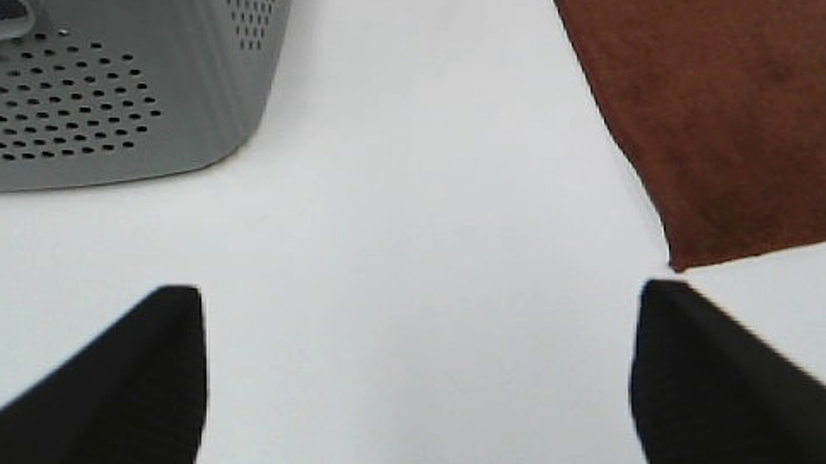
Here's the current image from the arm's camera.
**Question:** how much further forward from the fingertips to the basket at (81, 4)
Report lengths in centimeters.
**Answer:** Roughly 25.4 centimeters

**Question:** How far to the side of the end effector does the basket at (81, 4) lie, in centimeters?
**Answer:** Left: 13.9 centimeters

